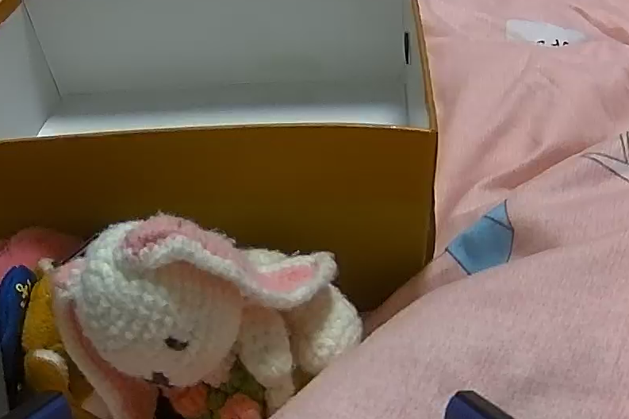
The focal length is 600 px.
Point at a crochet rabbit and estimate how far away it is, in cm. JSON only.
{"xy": [162, 300], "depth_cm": 18.2}
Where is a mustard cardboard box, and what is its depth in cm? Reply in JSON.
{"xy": [251, 93], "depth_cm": 43.6}
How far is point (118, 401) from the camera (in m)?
0.217
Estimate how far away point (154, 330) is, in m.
0.183
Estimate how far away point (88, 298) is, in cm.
18.7
